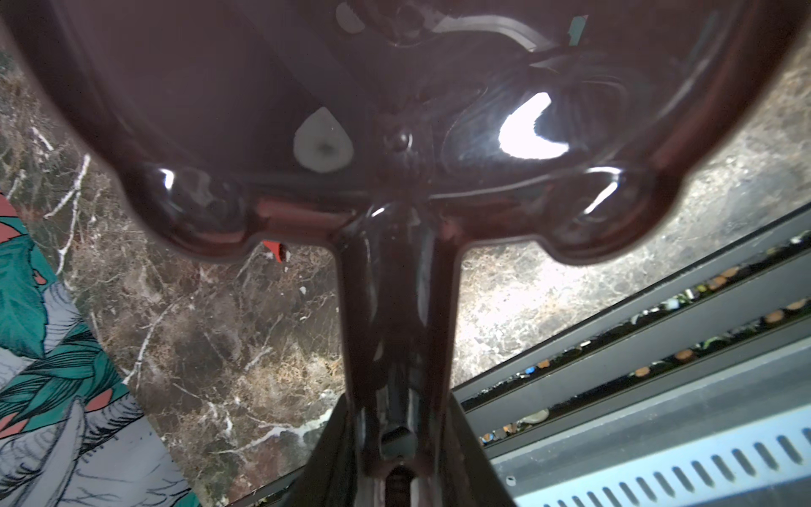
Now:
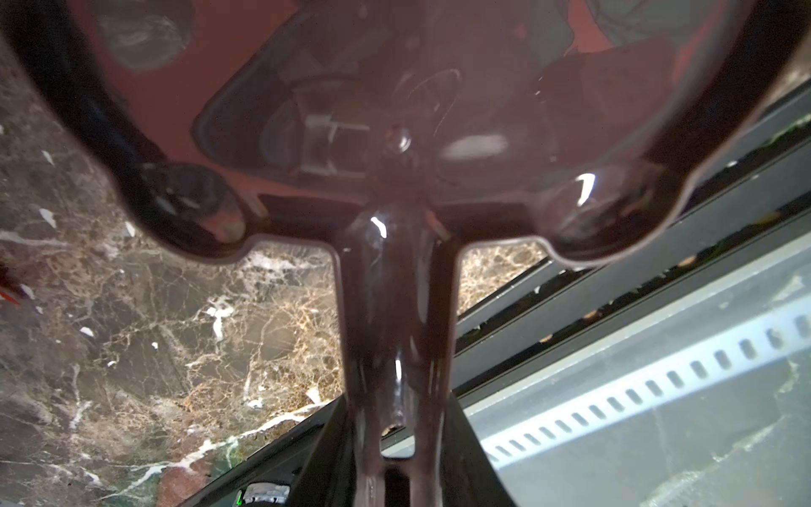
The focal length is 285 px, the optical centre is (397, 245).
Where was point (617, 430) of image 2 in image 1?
out of view
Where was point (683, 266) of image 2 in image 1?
[770, 322]
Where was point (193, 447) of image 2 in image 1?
[316, 414]
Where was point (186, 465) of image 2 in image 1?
[301, 434]
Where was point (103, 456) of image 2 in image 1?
[248, 404]
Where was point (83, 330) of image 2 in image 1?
[301, 288]
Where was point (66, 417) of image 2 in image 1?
[247, 358]
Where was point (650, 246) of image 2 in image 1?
[733, 296]
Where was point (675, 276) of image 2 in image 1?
[765, 328]
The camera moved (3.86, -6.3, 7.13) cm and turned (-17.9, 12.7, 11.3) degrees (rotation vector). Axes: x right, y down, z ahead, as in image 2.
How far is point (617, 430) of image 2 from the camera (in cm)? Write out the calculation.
In image 1: out of view, so can't triangulate
Depth: about 17.9 cm
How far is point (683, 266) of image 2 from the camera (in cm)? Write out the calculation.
In image 1: (770, 322)
Lens distortion: small
With the camera's turn undone = (770, 322) rotated by (17.9, -12.7, -11.3) degrees = (635, 172)
Disparity in y = 172 - 266 = -94 px
Pixels from centre = 172 - 245 = -73 px
Depth = (focal length * move down - pixels from centre * move ahead) / disparity = (285 * (-6.3) - (-73) * 7.13) / (-94) = (-1795.5 - (-520.49)) / (-94) = -1275.01 / (-94) = 13.6 cm
